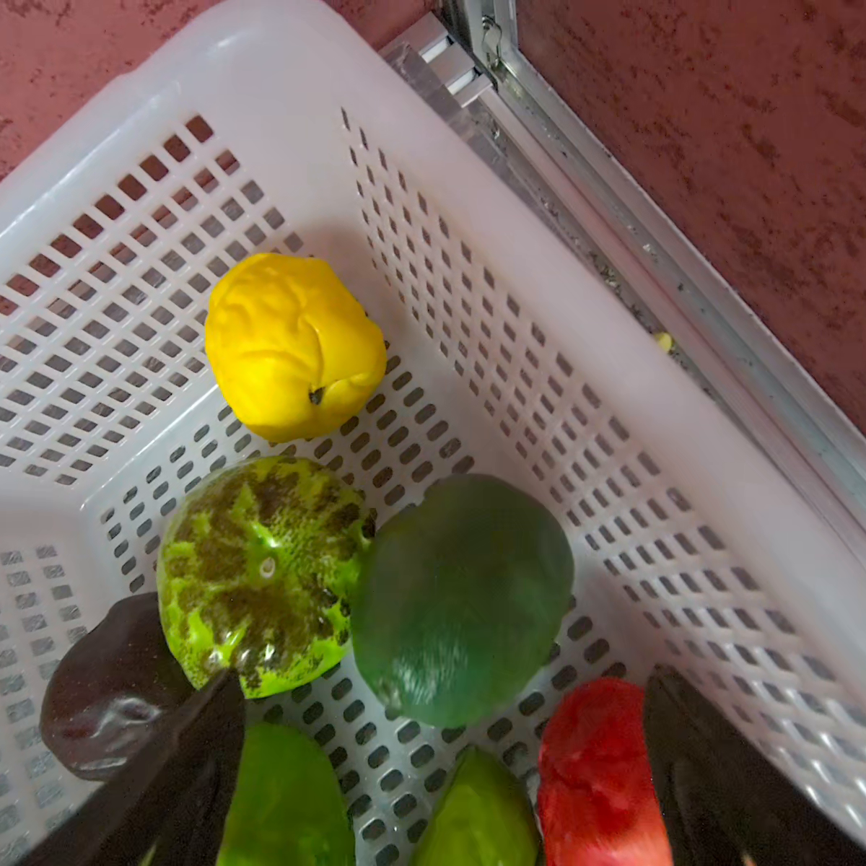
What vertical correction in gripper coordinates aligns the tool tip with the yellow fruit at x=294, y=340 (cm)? up 3.4 centimetres
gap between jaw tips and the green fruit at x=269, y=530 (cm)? 8.4 centimetres
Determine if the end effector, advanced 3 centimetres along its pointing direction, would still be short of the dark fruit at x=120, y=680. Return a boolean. true
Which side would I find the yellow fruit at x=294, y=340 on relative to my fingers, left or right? left
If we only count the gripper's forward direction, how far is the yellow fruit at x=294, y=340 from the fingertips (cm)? 10.4 centimetres
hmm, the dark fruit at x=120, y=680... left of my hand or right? left
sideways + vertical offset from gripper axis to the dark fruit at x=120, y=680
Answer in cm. left 10.8 centimetres, down 6.3 centimetres
